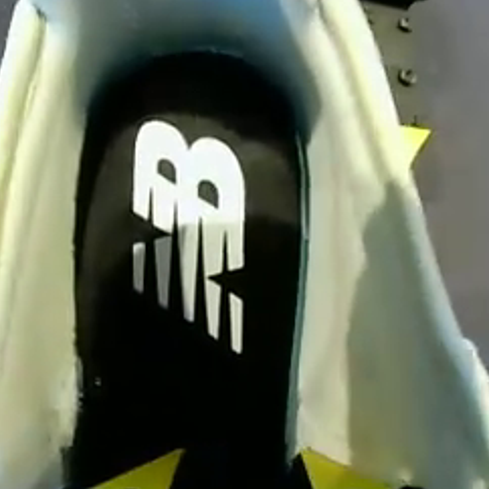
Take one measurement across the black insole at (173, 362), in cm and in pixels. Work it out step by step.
Physical size ≈ 5.7 cm
Edges: (81, 364), (291, 360)
Apparent size = √((291 - 81)² + (364 - 360)²) = 210 px
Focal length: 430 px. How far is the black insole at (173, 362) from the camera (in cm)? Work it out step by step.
Depth = focal length × physical size / apparent size = 430 × 5.7 / 210 = 11.7 cm
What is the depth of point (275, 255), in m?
0.107
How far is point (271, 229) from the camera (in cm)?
10.7
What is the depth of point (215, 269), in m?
0.108
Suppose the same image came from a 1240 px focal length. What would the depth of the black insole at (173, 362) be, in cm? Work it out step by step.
Depth = focal length × physical size / apparent size = 1240 × 5.7 / 210 = 33.7 cm
